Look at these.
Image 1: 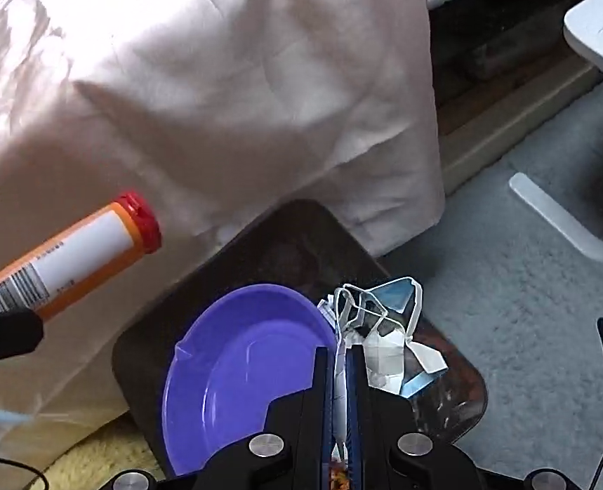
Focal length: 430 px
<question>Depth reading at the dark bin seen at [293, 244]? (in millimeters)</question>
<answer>300 millimeters</answer>
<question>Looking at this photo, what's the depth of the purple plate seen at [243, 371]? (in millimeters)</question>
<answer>149 millimeters</answer>
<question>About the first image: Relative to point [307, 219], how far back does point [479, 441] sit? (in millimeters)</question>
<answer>97 millimeters</answer>
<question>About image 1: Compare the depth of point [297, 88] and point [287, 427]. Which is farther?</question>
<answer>Point [297, 88]</answer>
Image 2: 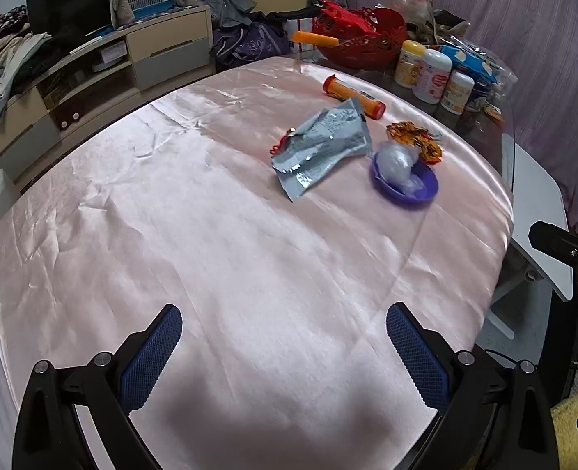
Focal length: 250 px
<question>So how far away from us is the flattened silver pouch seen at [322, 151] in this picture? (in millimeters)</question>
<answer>227 millimeters</answer>
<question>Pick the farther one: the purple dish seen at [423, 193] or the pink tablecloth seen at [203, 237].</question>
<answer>The purple dish</answer>
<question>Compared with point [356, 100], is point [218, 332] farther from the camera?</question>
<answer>No</answer>
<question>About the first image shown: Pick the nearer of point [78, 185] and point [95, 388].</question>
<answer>Point [78, 185]</answer>
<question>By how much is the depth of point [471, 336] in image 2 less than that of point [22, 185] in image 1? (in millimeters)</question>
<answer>36 millimeters</answer>
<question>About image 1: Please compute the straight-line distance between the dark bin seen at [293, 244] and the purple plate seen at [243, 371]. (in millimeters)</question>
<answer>158 millimeters</answer>
